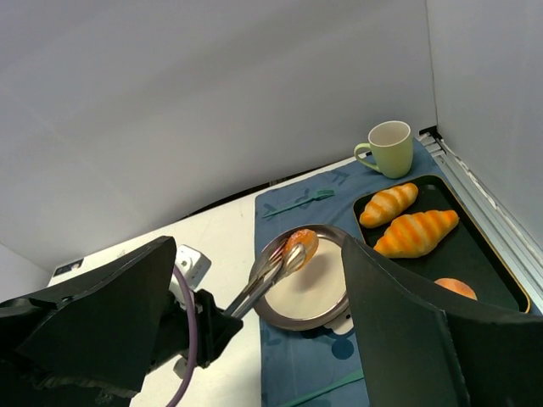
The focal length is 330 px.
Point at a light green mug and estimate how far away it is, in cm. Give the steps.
Position in the image: (391, 140)
Opposite edges: (375, 170), (401, 122)
Span in pixels = √((401 - 375)² + (170 - 122)²) = 55 px
Actual span ≈ 11.4 cm
Depth = focal length × actual span / span in pixels = 330 × 11.4 / 55 = 68.4 cm
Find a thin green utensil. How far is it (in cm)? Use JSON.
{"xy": [321, 194], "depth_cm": 76.9}
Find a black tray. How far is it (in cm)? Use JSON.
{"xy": [464, 256], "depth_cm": 54.1}
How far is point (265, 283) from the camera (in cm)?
51.7
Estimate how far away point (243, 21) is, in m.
0.610
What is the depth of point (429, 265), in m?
0.555
